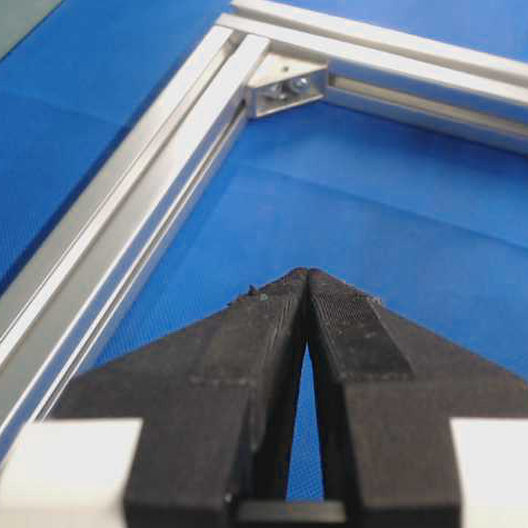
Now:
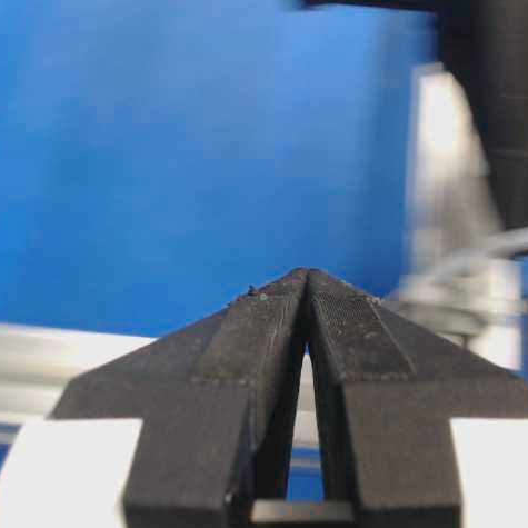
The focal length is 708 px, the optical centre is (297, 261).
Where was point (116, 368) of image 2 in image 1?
on the gripper
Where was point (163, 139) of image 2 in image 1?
out of view
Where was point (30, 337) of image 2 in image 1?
out of view
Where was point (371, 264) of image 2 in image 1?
out of view
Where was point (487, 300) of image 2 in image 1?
out of view
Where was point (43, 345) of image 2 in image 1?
out of view
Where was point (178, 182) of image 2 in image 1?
out of view
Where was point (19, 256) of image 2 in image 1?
out of view
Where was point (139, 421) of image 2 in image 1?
on the gripper
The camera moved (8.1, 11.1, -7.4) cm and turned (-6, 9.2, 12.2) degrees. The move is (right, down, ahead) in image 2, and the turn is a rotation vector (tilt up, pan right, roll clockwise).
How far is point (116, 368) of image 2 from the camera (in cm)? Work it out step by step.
In image 1: it moves with the camera, so can't triangulate
Estimated depth ≈ 8.1 cm
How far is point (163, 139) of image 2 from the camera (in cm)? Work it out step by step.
In image 1: out of view, so can't triangulate
Estimated depth ≈ 29.1 cm
